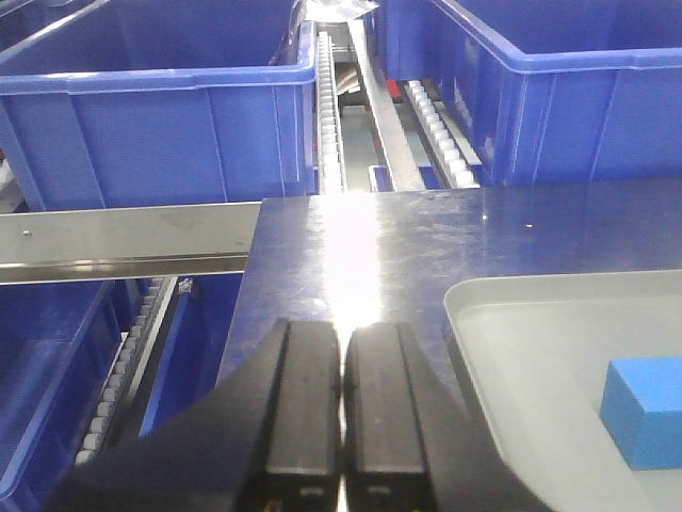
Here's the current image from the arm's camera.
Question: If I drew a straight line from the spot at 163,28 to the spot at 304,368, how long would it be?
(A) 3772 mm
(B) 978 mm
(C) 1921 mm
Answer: (B) 978 mm

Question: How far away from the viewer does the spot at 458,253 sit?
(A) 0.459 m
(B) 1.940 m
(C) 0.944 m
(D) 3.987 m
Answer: (A) 0.459 m

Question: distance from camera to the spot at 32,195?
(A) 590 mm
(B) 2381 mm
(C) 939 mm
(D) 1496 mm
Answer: (A) 590 mm

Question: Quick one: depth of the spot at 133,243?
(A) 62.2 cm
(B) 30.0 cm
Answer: (A) 62.2 cm

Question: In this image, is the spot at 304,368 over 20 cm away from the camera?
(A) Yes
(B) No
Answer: (B) No

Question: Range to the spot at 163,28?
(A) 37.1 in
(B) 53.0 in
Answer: (A) 37.1 in

